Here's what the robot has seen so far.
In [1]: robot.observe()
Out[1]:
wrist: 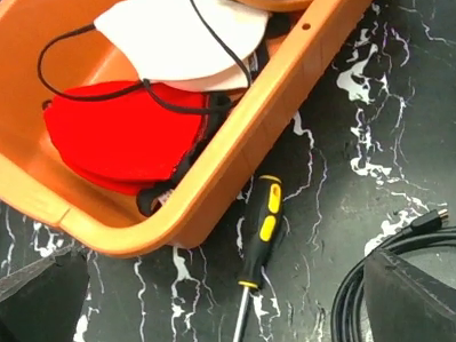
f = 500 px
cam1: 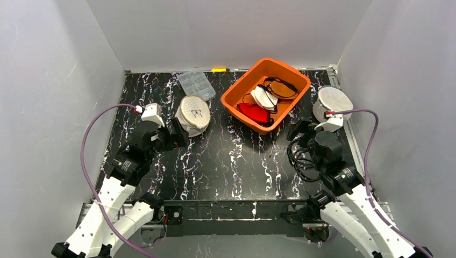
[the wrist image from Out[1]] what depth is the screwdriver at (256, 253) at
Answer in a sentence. Its depth is about 0.358 m.
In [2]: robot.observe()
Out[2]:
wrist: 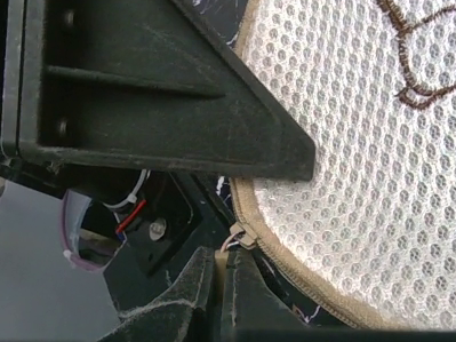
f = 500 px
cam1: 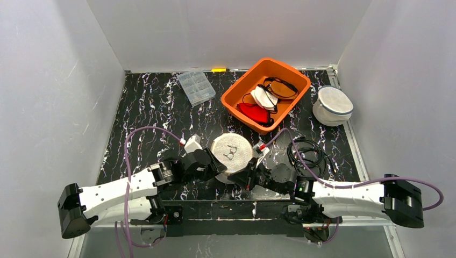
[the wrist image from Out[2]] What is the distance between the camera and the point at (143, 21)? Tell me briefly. Estimated at 0.144 m.
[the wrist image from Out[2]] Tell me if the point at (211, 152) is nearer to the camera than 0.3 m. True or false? True.
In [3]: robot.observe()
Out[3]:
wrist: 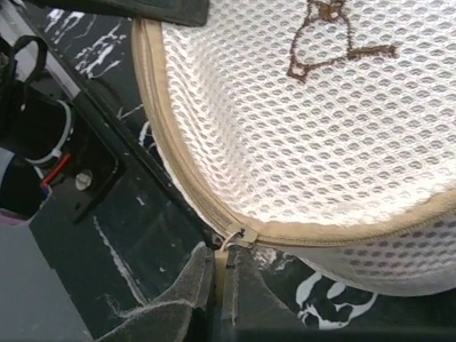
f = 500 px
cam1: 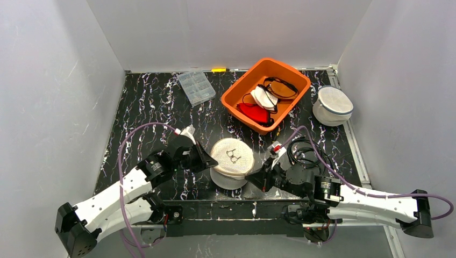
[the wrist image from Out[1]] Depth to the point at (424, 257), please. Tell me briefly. Close to 0.333 m.
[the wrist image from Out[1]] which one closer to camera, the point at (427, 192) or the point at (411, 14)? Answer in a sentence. The point at (427, 192) is nearer the lens.
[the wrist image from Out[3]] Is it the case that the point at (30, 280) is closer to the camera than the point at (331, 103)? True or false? False.
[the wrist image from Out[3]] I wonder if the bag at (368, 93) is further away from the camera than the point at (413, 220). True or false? True.
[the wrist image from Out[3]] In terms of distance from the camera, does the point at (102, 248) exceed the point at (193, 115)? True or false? True.
